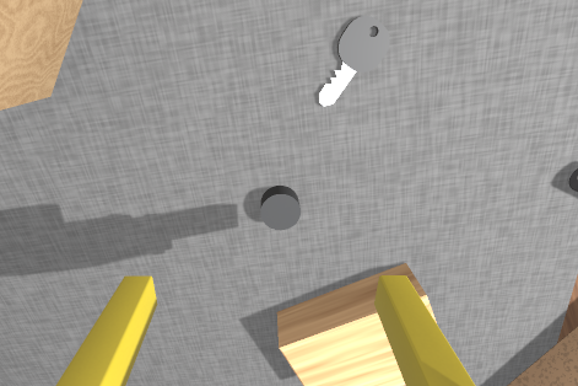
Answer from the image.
Report fingertip-to-key range. [inches]
Answer: 4.1 inches
vertical gripper-frame offset to the block at (342, 342) (inches)?
Answer: down 2.7 inches
what sideways move puts the gripper in line with pixel (91, 51) (inches)?
Answer: left 2.9 inches
